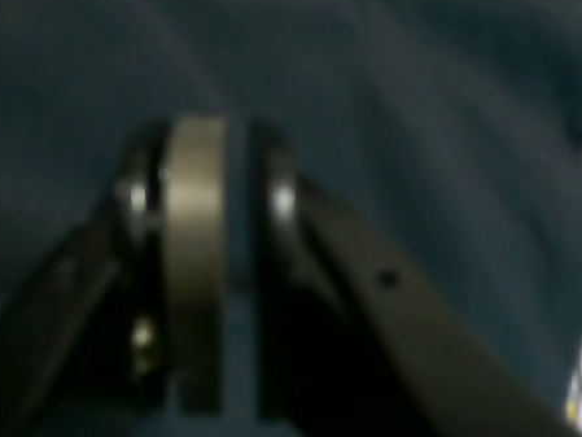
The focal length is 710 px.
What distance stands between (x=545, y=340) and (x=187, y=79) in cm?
17.4

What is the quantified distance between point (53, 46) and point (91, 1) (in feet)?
0.049

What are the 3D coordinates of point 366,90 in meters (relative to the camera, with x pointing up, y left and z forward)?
(0.041, -0.023, 0.228)

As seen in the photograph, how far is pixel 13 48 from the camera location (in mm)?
162

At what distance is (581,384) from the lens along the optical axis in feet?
0.988

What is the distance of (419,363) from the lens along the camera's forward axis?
70mm

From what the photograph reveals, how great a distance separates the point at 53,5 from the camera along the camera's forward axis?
0.167 m

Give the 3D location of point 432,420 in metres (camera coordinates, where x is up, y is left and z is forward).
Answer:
(-0.018, -0.012, 0.063)

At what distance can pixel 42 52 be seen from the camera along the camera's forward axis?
0.545 ft

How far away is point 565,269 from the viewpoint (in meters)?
0.285

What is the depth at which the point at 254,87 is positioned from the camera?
204 millimetres

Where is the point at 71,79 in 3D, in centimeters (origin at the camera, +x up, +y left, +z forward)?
(3.4, 5.4, 17.1)

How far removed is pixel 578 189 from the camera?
0.288 meters

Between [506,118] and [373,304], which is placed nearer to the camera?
[373,304]

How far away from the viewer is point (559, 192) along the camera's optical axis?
0.281m

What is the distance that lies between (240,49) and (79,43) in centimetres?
4.8

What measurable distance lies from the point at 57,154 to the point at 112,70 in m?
0.026

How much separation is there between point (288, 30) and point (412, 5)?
0.051 meters

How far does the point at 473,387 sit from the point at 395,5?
18.6 cm
